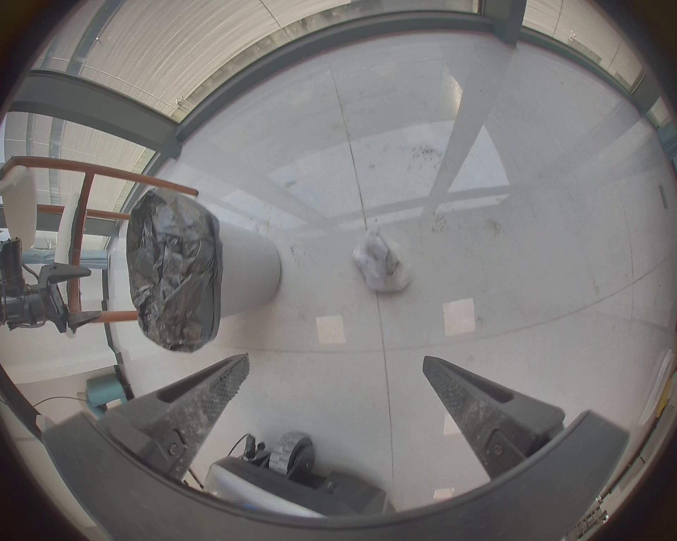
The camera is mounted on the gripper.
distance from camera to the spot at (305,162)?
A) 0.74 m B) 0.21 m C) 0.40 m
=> C) 0.40 m
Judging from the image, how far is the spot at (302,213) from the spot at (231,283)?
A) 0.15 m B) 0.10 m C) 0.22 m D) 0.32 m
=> C) 0.22 m
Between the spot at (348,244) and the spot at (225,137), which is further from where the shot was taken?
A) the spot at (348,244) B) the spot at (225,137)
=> B) the spot at (225,137)
